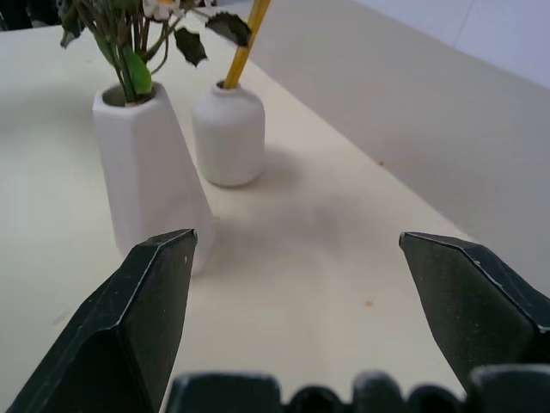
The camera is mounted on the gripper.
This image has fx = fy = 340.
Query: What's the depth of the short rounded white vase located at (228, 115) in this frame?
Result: 300 mm
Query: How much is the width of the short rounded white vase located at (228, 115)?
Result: 68 mm
